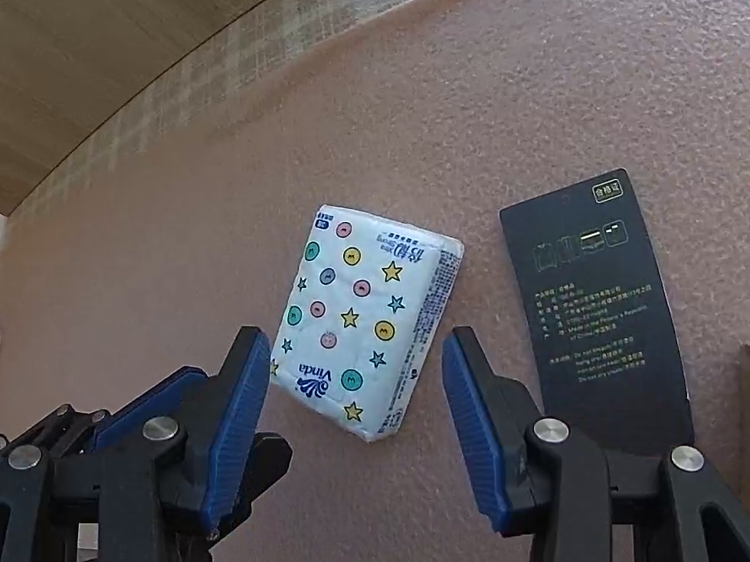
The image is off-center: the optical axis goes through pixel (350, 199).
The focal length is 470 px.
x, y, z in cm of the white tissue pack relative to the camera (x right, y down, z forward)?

(0.3, 3.3, 15.8)

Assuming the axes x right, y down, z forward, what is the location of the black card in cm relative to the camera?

(8.4, 2.7, 14.1)

